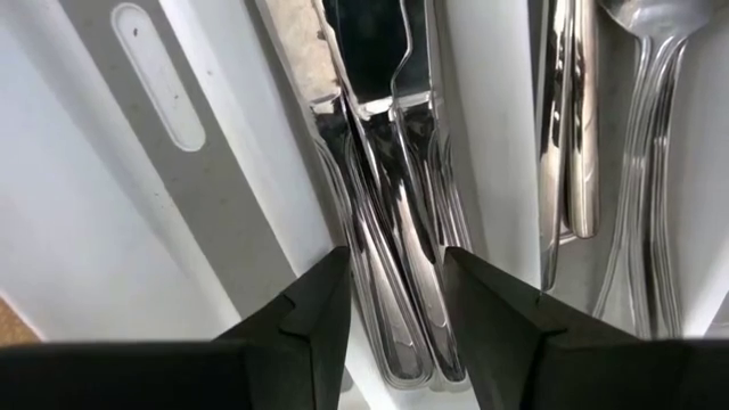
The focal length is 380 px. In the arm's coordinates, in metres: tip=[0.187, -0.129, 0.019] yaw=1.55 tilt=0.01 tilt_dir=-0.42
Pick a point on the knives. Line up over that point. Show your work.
Knives: pixel (392, 205)
Going straight down, the gripper lands at: (396, 256)
Gap right in the image ≈ -0.002 m
Gap up in the image ≈ 0.017 m
Image right, in the arm's axes = (cos(yaw), sin(yaw)) = (cos(1.55), sin(1.55)) = (0.021, 1.000)
Image up, in the arm's axes = (-sin(yaw), cos(yaw)) = (-1.000, 0.021)
Move = gap right × image right + gap up × image up = -0.002 × (0.021, 1.000) + 0.017 × (-1.000, 0.021) = (-0.017, -0.002) m
Goal = tip + move = (0.187, -0.129) + (-0.017, -0.002) = (0.170, -0.131) m
Length of the move = √((-0.017)² + (-0.002)²) = 0.017 m
Already lined up (within 0.02 m)? 0.017 < 0.02, so yes
